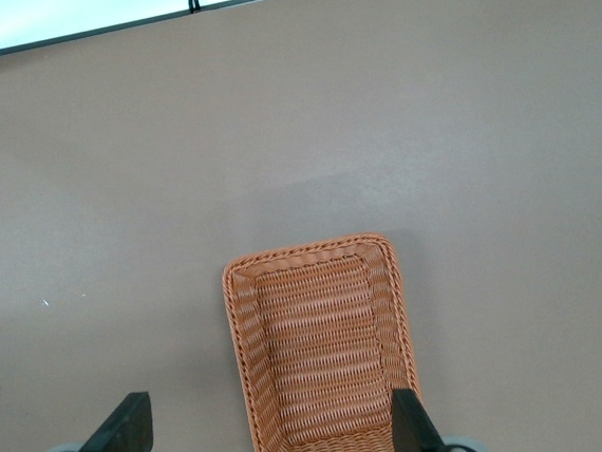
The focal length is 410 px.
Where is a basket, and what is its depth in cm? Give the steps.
Pixel: (316, 309)
Endpoints: (241, 378), (411, 345)
Apparent size = √((411 - 241)² + (378 - 345)²) = 173 px
Actual size ≈ 24.3 cm
Depth = focal length · actual size / apparent size = 410 · 24.3 / 173 = 57.6 cm
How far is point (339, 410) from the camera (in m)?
0.630
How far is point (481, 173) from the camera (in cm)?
60.8
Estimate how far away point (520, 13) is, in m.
0.596
